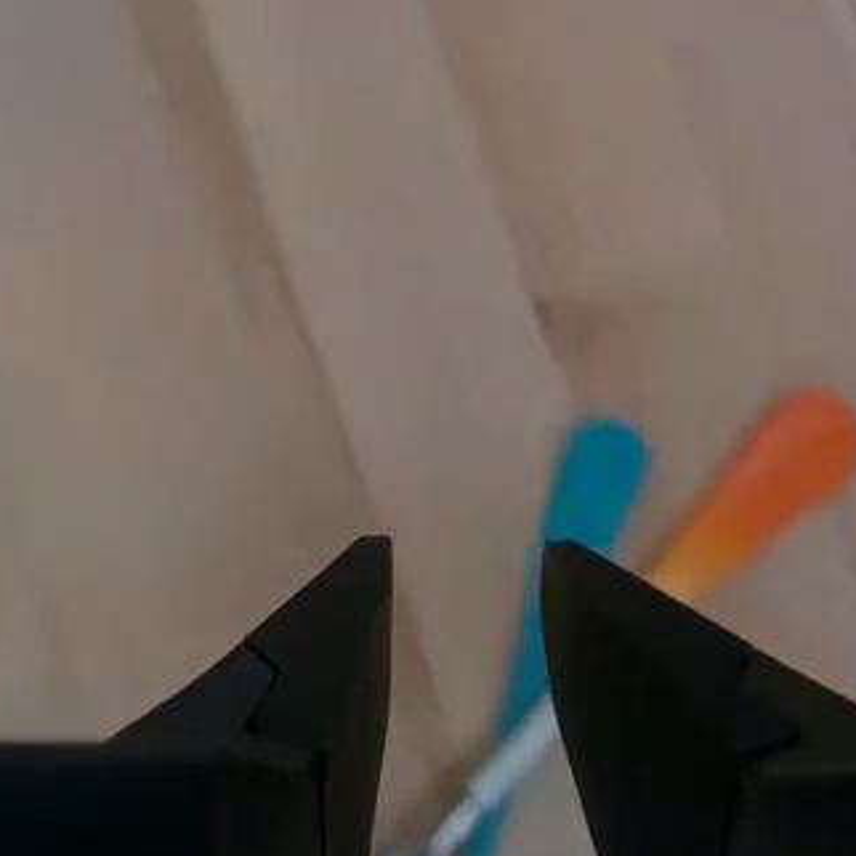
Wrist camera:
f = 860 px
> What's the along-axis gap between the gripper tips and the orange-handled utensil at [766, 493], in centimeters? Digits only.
7.2
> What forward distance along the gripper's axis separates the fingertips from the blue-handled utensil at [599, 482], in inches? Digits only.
2.8
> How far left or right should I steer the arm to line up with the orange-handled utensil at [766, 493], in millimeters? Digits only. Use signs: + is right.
67
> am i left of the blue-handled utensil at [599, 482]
yes
